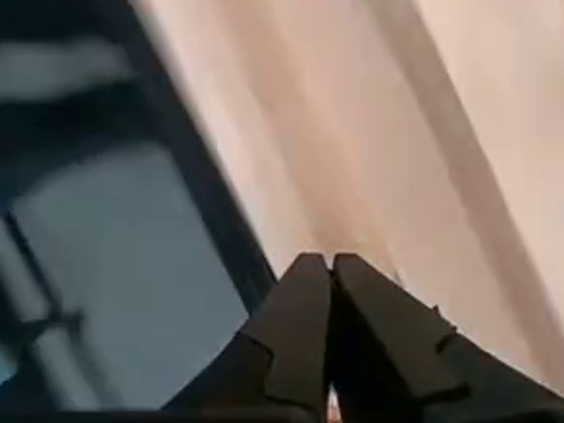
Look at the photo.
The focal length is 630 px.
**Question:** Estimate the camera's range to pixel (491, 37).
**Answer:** 168 mm, roughly.

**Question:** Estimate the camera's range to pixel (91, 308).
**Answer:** 1590 mm, roughly.

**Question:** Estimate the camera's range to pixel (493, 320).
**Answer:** 202 mm, roughly.

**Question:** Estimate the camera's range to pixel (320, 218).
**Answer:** 220 mm, roughly.

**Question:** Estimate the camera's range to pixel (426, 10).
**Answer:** 174 mm, roughly.

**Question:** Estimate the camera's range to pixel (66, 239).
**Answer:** 1532 mm, roughly.

